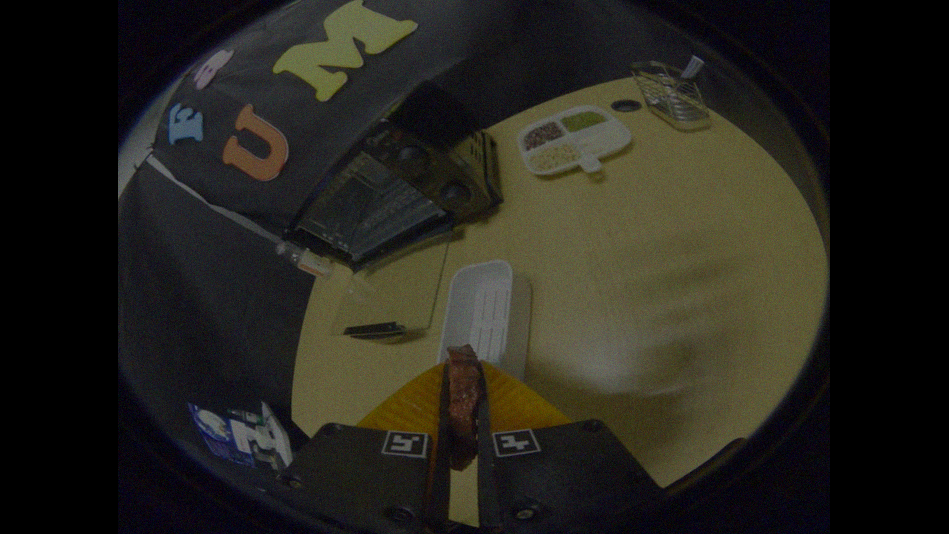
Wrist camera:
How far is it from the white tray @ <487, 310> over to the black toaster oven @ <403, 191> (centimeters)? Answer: Best guess: 33.6 cm.
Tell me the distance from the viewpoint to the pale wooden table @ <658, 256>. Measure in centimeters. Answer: 17.2 cm or so.
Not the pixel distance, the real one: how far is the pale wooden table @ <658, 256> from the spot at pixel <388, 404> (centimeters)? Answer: I get 23.0 cm.
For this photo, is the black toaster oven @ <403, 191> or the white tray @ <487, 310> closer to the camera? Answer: The white tray is closer.
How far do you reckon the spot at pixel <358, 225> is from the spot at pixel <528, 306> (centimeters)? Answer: Approximately 42.4 cm.
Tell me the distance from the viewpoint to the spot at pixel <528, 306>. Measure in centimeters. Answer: Roughly 22.0 cm.
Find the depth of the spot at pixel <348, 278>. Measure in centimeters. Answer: The camera is 56.3 cm from the spot at pixel <348, 278>.
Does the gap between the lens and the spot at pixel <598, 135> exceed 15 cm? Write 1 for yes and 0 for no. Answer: 1
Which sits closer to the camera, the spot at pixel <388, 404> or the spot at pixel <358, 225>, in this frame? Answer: The spot at pixel <388, 404> is closer.
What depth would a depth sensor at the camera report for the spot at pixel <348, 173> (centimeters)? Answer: It's about 25.9 cm away.
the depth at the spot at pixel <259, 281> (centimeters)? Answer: Close to 62.6 cm.
